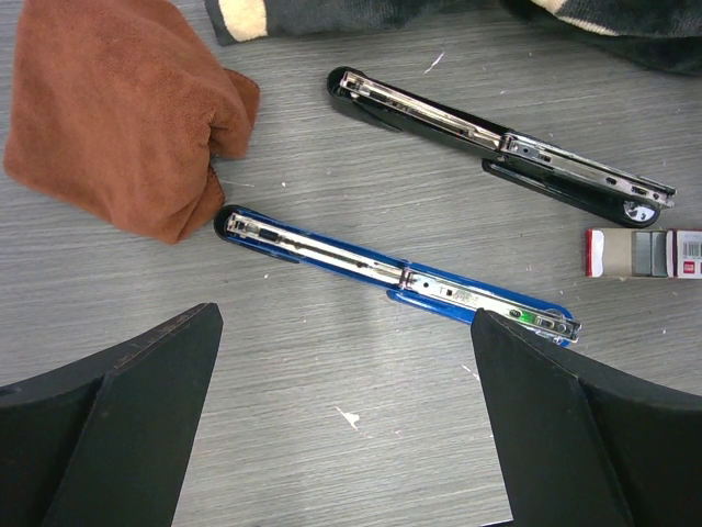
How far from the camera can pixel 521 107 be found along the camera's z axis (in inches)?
14.01

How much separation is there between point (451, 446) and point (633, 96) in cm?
33.1

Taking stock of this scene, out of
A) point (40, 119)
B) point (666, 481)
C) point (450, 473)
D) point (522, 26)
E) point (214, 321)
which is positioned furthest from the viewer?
point (522, 26)

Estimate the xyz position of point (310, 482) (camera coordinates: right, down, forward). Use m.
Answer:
(-0.031, 0.165, 0.326)

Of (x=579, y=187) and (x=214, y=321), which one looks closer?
(x=214, y=321)

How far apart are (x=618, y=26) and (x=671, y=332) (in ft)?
0.80

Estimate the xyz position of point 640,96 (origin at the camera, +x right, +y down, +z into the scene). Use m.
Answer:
(0.247, -0.145, 0.365)

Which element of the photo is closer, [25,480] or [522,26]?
[25,480]

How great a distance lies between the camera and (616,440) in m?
0.07

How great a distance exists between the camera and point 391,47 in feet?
1.15

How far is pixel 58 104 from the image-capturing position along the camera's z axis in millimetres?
276

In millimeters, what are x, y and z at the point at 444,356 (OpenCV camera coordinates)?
(74, 72, 339)

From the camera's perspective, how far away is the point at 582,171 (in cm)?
33.0

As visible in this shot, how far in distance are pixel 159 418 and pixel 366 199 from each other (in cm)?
26.1

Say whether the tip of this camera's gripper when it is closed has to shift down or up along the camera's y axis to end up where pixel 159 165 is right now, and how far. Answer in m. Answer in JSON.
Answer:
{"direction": "up", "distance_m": 0.078}

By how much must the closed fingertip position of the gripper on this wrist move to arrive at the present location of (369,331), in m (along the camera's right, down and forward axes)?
(0.016, 0.034, 0.186)

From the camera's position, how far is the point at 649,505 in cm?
6.6

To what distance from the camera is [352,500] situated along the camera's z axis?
327 millimetres

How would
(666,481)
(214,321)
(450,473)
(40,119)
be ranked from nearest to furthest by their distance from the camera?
(666,481) < (214,321) < (40,119) < (450,473)

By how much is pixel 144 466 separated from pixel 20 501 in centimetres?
3.3

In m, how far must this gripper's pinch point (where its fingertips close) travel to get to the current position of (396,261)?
0.17

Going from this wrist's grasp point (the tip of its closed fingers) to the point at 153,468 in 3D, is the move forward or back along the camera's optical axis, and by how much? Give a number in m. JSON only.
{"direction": "back", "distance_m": 0.050}

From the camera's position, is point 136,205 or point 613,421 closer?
point 613,421

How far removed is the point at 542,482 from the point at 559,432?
1.7 cm

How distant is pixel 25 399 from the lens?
0.07m

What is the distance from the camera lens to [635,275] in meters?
0.35

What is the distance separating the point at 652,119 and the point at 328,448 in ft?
1.26
